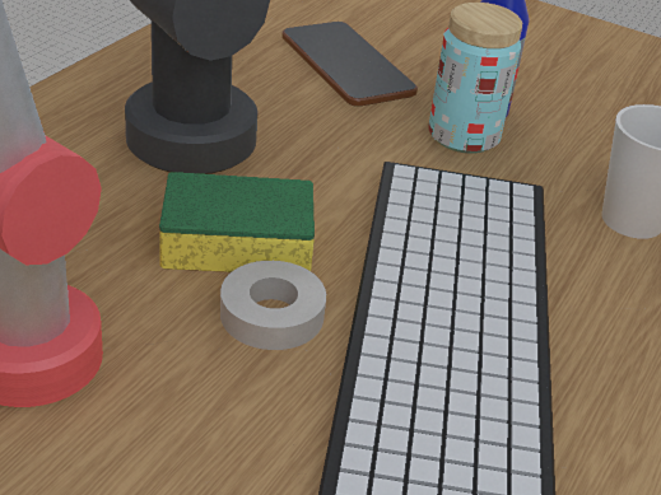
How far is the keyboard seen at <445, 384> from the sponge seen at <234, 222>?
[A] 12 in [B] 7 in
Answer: B
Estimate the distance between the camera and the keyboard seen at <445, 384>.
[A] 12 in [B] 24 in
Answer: B
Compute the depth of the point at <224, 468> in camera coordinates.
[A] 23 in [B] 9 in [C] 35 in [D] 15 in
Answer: A
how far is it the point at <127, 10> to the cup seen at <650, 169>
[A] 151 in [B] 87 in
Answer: B
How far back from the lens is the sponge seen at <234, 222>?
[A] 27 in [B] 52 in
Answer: A
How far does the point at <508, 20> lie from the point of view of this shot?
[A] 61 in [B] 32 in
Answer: B
